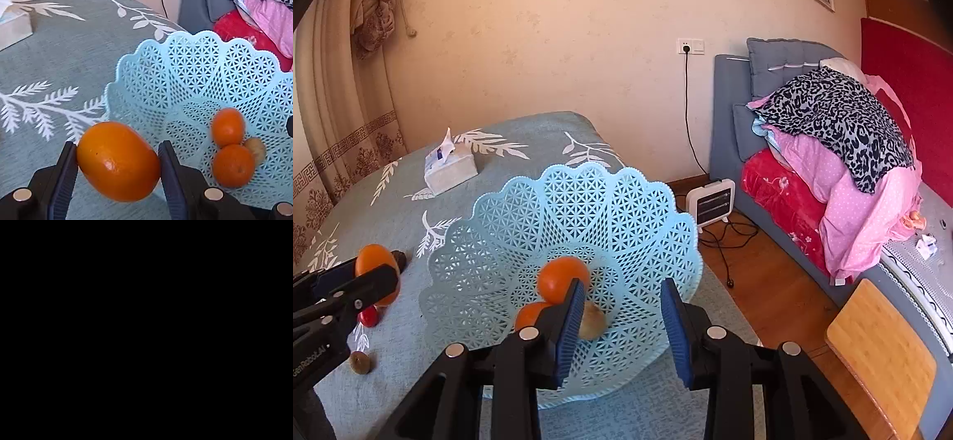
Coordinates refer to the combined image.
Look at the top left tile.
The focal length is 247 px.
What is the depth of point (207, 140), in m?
0.235
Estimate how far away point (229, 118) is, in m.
0.208
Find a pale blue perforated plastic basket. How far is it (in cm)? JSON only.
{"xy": [201, 61], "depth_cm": 28.7}
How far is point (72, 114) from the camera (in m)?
0.263
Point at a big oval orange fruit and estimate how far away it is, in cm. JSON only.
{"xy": [119, 161], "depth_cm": 10.7}
